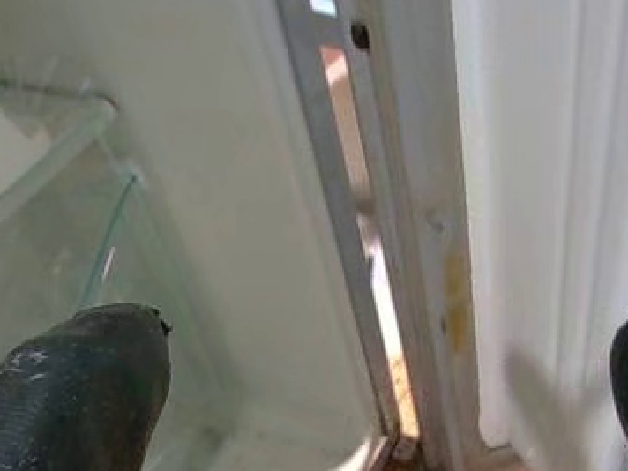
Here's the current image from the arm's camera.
I need to know if the spot at pixel x=314, y=231 is closer than 0.2 metres to the camera. Return a boolean. false
Where along the depth axis is the spot at pixel x=212, y=41, counting from the camera? Report lengths in meters. approx. 0.253 metres
i need the depth for the spot at pixel x=113, y=309
Report lengths in meters. approx. 0.096 metres
Say the depth of the spot at pixel x=445, y=154. Report lengths in meters. approx. 0.244 metres
Give the depth of the spot at pixel x=92, y=87 relative to the camera. Report lengths in meters. approx. 0.289 metres
Determine the distance from the spot at pixel x=92, y=87 to the spot at pixel x=113, y=309. Report lengths in meters. approx. 0.212 metres
